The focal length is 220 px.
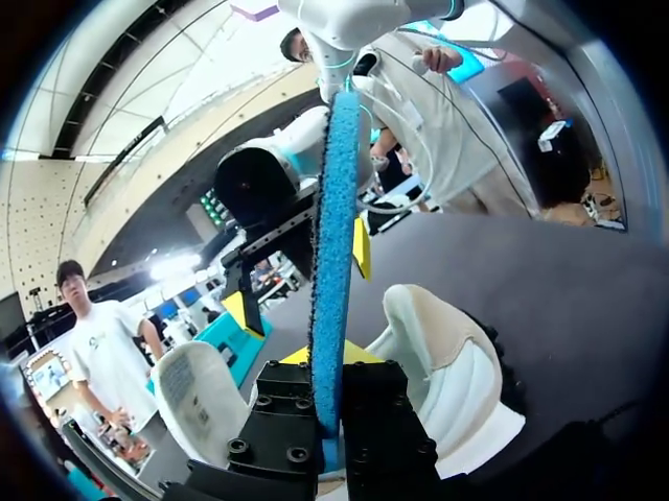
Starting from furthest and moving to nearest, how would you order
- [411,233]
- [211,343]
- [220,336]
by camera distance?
[411,233] > [220,336] > [211,343]

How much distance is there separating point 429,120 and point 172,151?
20.192ft

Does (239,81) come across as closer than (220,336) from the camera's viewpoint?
No

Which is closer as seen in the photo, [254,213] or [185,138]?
[254,213]

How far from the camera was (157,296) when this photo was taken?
463.0 centimetres

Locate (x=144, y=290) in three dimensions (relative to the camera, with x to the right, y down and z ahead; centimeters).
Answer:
(-524.2, 98.4, 446.2)

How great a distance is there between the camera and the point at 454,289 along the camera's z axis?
0.855 ft

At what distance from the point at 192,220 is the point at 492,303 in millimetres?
7111

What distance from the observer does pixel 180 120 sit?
12.783 ft

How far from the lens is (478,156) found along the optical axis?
1.832 feet

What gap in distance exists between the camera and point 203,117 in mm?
4147

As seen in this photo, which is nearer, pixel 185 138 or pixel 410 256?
pixel 410 256

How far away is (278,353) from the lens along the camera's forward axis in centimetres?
46.7

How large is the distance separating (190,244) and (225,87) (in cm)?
465.1

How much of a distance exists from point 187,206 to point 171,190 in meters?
0.766

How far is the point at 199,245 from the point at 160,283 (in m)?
1.695

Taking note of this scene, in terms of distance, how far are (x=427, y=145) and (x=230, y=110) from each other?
581.9 centimetres

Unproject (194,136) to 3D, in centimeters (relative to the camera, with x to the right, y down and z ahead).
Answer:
(-355.2, -308.0, 428.0)

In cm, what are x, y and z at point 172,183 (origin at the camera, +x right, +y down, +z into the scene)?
(-440.5, -199.7, 470.3)

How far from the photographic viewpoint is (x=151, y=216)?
4.745m

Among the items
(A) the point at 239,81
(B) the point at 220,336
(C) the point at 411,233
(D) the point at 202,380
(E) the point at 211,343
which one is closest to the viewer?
(D) the point at 202,380

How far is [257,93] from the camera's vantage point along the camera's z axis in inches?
171.19

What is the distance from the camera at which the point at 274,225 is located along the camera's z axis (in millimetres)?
205
